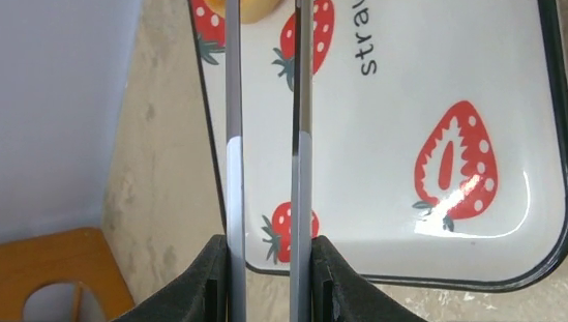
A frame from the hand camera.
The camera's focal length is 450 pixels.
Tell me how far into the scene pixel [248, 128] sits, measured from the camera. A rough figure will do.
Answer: 36 centimeters
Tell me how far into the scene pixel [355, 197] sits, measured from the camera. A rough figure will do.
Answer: 28 centimeters
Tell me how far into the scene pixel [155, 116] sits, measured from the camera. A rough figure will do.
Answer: 49 centimeters
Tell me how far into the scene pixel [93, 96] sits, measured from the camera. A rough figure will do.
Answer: 55 centimeters
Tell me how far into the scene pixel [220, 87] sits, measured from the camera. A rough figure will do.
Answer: 38 centimeters
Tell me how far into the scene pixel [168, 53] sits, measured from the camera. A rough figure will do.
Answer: 45 centimeters
